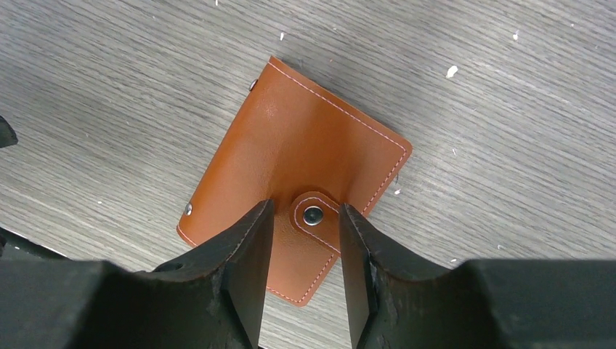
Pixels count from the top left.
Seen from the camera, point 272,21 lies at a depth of 14.6 centimeters.
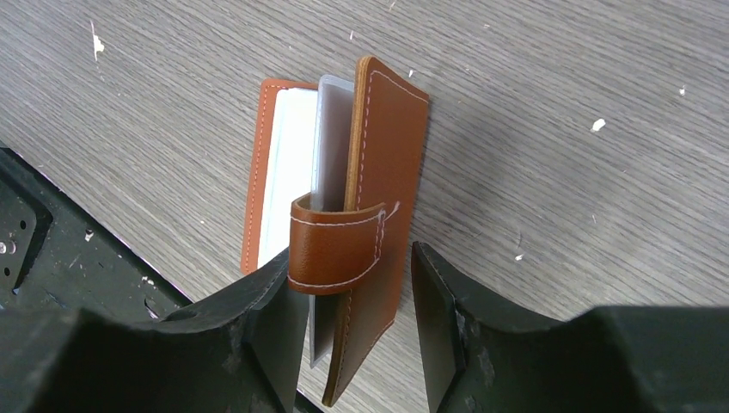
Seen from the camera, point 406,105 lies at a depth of 13.8 centimeters.
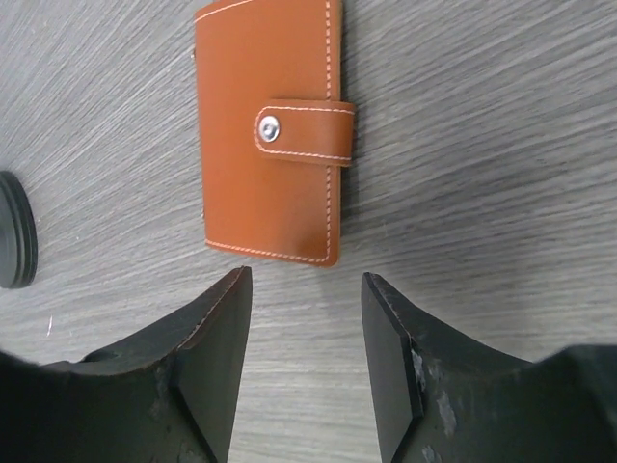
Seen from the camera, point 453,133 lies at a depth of 14.0 centimeters.
